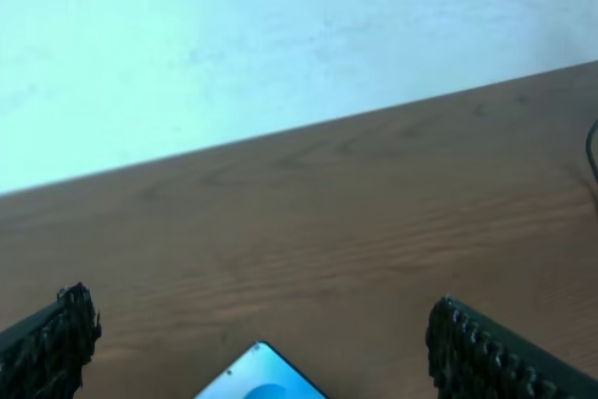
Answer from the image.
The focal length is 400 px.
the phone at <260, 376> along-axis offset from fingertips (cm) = 13
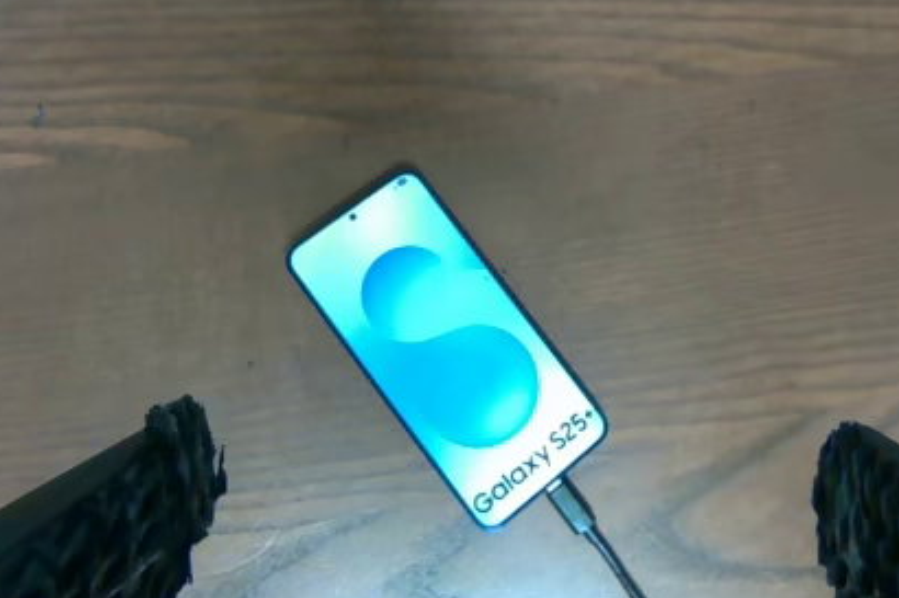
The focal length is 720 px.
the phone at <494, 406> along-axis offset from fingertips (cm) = 18
